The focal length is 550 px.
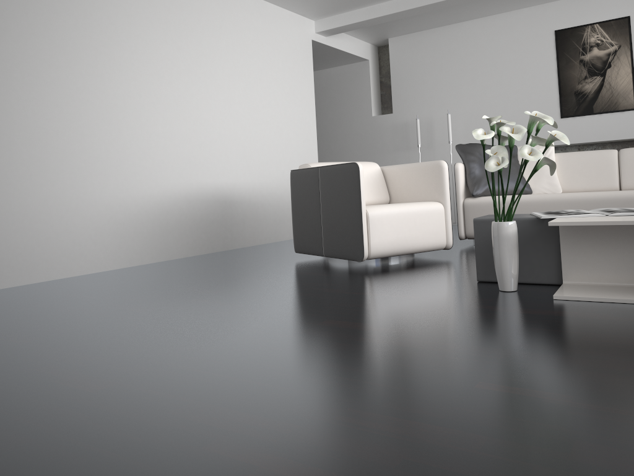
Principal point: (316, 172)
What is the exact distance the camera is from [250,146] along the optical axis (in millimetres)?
5337

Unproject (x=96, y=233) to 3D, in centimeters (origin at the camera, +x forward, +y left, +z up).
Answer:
(389, 157, -43)

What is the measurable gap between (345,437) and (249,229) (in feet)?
13.9

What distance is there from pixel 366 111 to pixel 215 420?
21.5ft

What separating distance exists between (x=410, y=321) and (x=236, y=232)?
331cm

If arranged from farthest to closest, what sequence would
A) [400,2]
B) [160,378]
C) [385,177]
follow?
[400,2]
[385,177]
[160,378]

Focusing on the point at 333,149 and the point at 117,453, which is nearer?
the point at 117,453

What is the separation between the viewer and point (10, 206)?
3406 millimetres

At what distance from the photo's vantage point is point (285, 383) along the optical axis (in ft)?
4.61

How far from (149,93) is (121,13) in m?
0.63

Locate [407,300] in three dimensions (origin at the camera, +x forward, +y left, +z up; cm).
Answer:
(235, -39, -55)

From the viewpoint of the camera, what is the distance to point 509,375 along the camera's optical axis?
1.38 metres

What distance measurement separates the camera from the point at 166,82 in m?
4.52

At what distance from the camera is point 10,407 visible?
134cm

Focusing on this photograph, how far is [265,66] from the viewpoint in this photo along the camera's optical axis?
561cm

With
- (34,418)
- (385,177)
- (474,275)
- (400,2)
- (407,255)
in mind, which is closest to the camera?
(34,418)

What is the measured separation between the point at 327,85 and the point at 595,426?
707 cm

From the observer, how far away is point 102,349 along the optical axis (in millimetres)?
1834

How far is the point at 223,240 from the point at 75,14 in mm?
2216

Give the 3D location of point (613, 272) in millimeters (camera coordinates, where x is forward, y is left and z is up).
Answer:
(2359, -1282, -432)

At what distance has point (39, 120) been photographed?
360 centimetres

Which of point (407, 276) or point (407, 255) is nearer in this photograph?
point (407, 276)

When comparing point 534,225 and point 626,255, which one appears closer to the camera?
point 626,255
